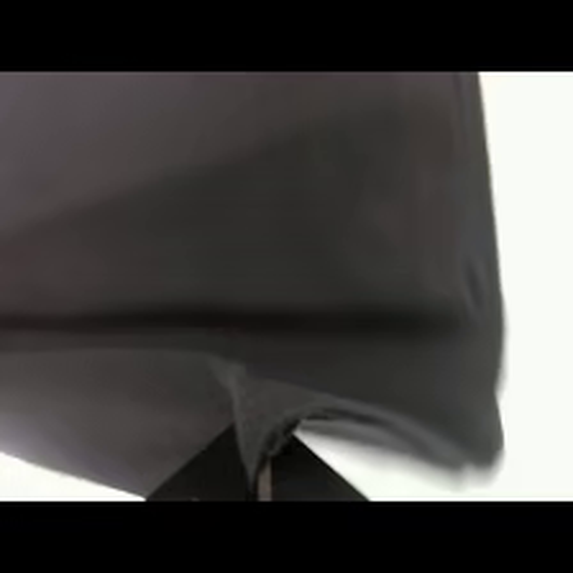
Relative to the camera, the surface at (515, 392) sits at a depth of 9 inches.
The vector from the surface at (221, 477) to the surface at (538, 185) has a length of 6 inches.
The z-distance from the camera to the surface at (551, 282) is 8 inches.
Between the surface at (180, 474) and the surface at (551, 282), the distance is 6 inches.
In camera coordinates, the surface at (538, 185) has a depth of 8 inches.
